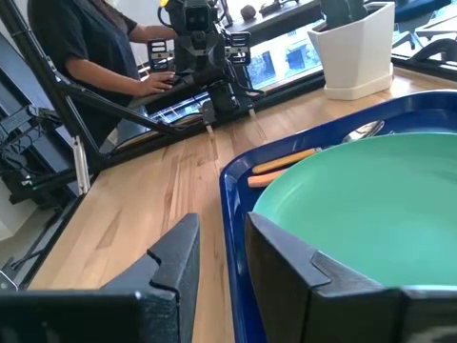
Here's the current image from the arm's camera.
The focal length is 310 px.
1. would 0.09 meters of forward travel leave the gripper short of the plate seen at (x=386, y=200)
Yes.
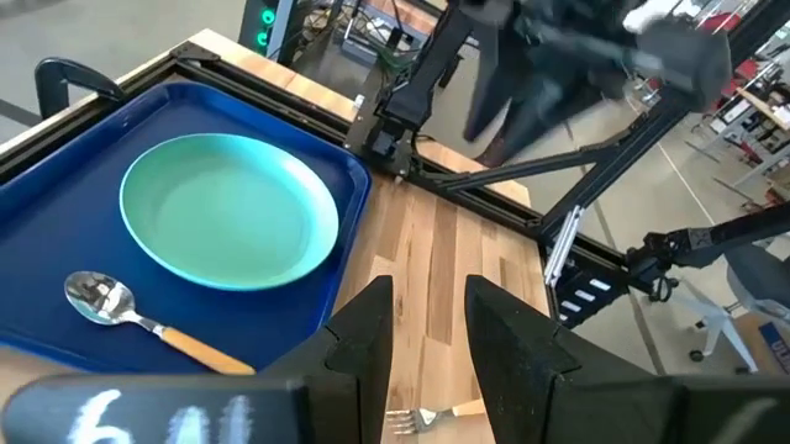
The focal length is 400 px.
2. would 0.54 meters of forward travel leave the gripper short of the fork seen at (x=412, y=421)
No.
